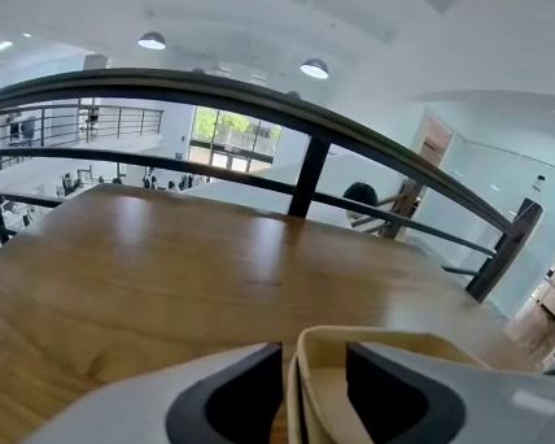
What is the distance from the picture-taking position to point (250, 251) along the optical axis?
34.0 centimetres

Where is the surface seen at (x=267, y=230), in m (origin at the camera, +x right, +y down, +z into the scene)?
(-0.021, 0.018, 0.429)

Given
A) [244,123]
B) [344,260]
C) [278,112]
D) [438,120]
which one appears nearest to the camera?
[344,260]

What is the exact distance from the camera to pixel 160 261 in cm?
26.1

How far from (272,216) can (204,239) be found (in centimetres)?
21.7

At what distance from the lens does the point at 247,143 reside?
597.5 cm

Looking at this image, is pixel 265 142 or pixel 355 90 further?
pixel 265 142

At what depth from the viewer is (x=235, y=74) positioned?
15.404 ft

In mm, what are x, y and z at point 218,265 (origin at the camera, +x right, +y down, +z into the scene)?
(-88, 62, 284)

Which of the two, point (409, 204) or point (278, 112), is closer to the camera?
point (278, 112)

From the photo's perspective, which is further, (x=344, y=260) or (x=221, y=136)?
(x=221, y=136)

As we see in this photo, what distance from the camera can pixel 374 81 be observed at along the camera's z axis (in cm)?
304.0

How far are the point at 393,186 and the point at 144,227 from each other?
2.533 meters

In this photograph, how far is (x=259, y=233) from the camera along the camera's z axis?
409 millimetres

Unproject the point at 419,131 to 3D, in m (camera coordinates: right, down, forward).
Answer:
(2.274, -1.600, 2.645)

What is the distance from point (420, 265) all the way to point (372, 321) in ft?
1.168

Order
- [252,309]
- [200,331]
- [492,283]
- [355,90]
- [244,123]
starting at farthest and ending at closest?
1. [244,123]
2. [355,90]
3. [492,283]
4. [252,309]
5. [200,331]

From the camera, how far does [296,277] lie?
29.8cm

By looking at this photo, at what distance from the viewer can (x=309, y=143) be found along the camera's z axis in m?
0.532

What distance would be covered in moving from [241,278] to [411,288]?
1.130 feet

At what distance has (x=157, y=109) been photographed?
502.0 cm

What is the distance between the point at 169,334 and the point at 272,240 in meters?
0.254

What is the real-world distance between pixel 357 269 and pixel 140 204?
47.9 cm
